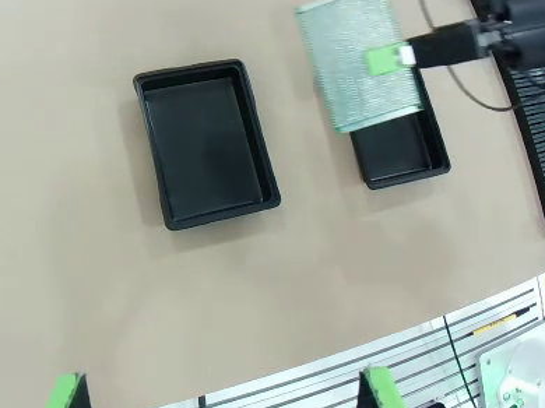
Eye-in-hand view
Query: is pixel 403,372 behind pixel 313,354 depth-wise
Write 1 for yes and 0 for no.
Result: 1
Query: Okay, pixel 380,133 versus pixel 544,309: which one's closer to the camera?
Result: Pixel 380,133.
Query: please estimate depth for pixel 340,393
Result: 0.757m.
